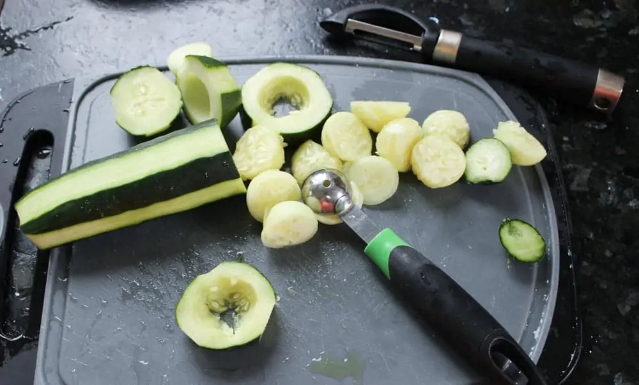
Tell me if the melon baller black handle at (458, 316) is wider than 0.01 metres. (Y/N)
Y
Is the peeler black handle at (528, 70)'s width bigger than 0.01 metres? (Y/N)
Y
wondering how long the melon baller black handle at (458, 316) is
0.100 metres
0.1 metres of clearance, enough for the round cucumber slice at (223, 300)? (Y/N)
Y
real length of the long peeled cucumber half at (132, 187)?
0.114 metres
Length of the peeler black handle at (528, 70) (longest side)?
0.120 metres
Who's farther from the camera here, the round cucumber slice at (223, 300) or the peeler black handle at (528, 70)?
The peeler black handle
